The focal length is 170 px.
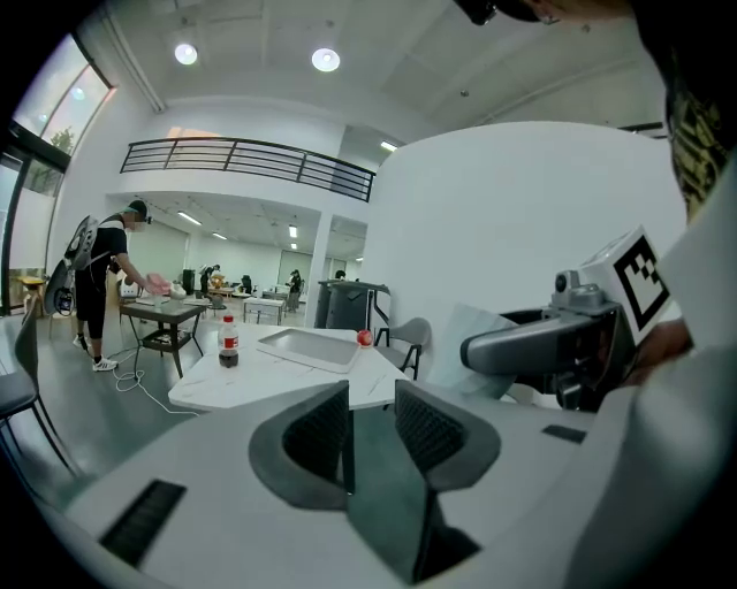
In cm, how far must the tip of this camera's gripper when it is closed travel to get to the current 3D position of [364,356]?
65.7

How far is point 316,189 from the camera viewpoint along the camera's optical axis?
2962 mm

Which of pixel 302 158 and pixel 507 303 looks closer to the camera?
pixel 507 303

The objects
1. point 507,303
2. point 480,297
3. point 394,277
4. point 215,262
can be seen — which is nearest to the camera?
point 507,303

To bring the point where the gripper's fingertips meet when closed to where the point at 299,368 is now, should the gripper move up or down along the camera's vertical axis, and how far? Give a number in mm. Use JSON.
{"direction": "down", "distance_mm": 186}

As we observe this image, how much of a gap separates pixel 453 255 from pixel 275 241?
6004mm

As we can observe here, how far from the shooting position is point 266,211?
11.180 feet

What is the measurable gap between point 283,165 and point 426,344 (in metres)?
3.980

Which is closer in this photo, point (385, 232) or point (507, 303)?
point (507, 303)

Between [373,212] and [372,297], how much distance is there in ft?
7.006

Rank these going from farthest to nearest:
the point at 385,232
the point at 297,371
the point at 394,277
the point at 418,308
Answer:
the point at 385,232, the point at 394,277, the point at 418,308, the point at 297,371

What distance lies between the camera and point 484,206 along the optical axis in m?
1.216

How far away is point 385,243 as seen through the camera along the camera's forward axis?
2.647 m

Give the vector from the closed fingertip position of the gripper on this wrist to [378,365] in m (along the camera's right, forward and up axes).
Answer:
(0.025, 0.548, -0.220)

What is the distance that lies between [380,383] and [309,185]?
359.0cm

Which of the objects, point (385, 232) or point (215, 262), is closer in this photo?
point (385, 232)

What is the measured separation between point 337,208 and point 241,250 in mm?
4675

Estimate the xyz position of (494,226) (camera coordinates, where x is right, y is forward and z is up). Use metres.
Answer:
(0.970, 1.132, 0.547)

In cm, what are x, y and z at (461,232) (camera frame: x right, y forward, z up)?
(82.9, 142.5, 57.5)

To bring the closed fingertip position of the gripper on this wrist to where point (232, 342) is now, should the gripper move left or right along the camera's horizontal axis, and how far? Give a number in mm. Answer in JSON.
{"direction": "left", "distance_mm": 405}

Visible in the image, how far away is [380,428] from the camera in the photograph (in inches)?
47.23

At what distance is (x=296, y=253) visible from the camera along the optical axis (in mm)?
5671

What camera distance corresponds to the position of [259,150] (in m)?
2.515

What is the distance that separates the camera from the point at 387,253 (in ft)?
8.348

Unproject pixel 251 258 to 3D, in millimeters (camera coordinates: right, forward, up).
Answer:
(-4255, 5509, 1368)

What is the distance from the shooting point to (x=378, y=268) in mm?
2742

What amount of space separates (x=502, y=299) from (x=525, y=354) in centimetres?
128.2
